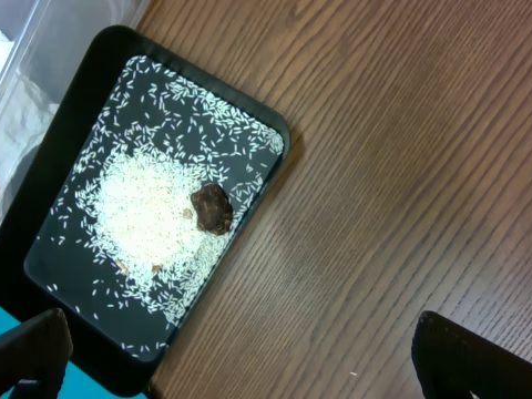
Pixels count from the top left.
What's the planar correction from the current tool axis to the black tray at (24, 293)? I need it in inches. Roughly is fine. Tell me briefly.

You'd move 8 inches left and 6 inches down.

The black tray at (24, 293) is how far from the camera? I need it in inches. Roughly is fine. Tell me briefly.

It's 14 inches away.

